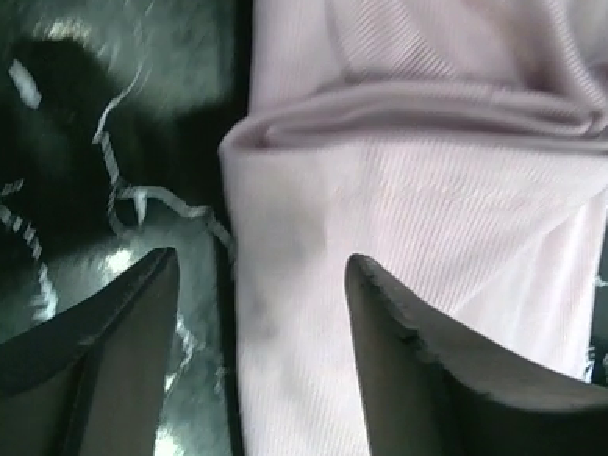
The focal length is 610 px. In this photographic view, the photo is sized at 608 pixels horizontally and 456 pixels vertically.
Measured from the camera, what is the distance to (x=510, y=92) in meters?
0.173

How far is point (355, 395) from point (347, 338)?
0.075ft

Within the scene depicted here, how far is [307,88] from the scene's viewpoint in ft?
0.523

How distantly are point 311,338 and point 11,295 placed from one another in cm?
8.1

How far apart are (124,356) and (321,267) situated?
8.2 centimetres

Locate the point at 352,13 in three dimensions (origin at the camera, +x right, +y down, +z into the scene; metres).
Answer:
(0.013, -0.057, 0.160)

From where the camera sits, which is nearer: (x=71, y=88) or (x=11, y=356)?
(x=11, y=356)

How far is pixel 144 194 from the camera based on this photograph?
159 millimetres

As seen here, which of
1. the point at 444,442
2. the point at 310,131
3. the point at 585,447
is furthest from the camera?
the point at 310,131

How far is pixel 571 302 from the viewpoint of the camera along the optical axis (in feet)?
0.834

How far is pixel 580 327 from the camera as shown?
26.4 centimetres

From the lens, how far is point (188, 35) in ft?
0.493

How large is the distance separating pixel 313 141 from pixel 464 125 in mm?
47

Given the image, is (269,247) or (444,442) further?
(269,247)

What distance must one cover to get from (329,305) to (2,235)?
0.088m

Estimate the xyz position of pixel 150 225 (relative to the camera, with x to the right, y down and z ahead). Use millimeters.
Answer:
(-41, -1, 163)

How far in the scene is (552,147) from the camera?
16.8 cm

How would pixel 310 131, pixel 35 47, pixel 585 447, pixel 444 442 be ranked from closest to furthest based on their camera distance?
pixel 585 447, pixel 444 442, pixel 35 47, pixel 310 131

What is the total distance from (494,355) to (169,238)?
0.335 ft

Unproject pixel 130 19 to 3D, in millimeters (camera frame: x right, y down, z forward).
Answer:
(-42, -50, 142)

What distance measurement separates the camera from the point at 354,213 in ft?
0.531

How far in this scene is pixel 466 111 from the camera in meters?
0.169

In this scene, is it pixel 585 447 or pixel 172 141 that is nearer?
pixel 585 447
